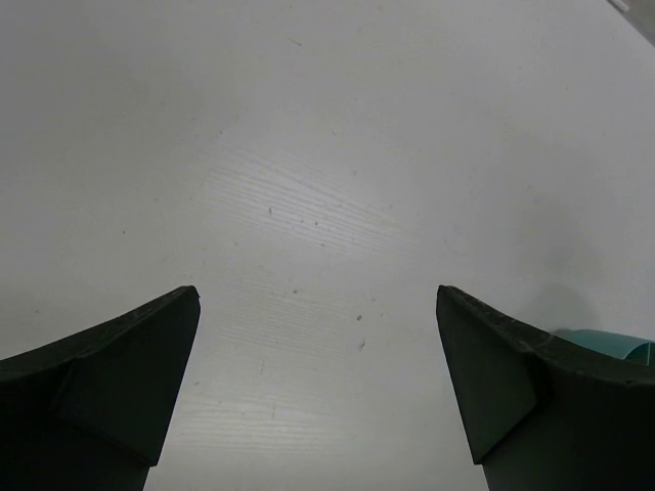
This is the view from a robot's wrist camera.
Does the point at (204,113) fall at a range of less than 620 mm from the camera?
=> yep
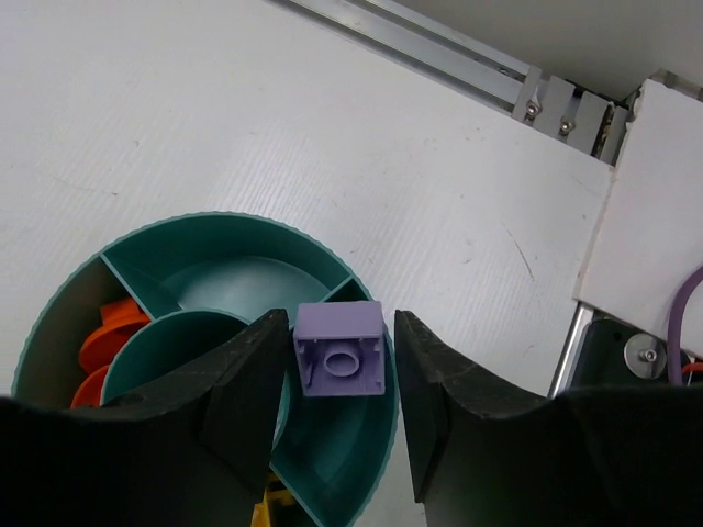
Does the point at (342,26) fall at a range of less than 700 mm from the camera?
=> yep
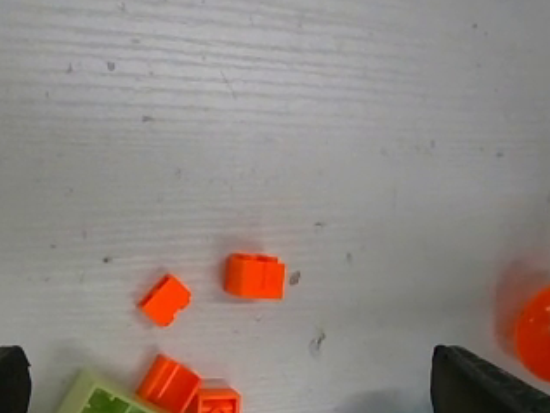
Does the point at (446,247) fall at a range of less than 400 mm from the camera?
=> yep
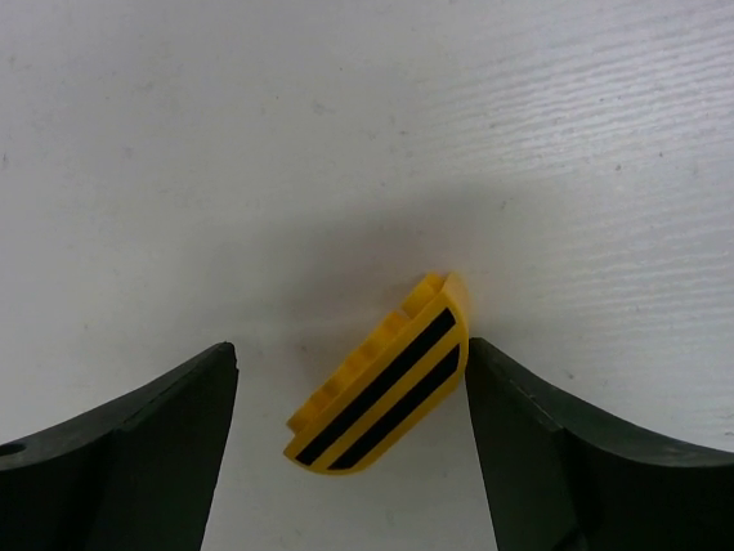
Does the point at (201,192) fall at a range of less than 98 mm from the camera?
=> nope
